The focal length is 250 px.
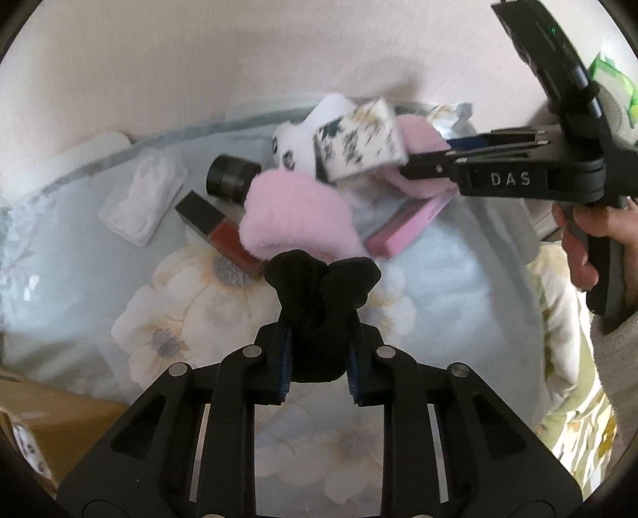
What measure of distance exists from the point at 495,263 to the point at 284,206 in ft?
0.60

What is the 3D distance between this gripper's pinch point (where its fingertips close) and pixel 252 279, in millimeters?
59

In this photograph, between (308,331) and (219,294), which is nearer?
(308,331)

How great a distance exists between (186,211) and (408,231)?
6.46 inches

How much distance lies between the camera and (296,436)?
0.12 m

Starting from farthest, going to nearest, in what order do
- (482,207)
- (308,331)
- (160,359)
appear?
(482,207) > (160,359) > (308,331)

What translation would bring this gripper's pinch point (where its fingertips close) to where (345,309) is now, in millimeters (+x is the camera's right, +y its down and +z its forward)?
(11, -13, -29)

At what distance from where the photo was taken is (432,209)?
17.2cm

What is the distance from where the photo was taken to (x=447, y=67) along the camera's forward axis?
0.518 ft

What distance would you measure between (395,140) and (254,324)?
0.519ft

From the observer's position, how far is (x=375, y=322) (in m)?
0.15

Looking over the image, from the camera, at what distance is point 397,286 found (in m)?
0.16

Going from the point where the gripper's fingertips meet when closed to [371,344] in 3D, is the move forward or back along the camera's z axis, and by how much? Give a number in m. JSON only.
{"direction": "back", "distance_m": 0.044}

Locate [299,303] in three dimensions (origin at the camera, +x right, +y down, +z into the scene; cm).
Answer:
(-0.8, 1.9, 10.3)

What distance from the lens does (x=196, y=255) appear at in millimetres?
171

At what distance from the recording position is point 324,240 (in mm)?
137

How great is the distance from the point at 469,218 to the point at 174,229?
0.26 m

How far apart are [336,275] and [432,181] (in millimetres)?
116

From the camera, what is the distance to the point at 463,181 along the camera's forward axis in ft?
0.39

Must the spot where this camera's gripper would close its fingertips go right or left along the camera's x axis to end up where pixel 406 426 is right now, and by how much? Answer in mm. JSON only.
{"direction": "right", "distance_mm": 22}

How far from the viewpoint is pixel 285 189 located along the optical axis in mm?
143

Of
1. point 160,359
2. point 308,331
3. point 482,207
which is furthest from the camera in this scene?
point 482,207

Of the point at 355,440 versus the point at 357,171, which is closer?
the point at 355,440

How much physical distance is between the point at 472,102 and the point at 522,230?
0.16m

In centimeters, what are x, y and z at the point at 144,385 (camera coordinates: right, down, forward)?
(-13.1, 9.5, 13.0)

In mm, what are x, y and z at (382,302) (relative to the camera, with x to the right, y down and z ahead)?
(42, 29, 158)

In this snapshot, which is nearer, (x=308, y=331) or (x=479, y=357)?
(x=308, y=331)
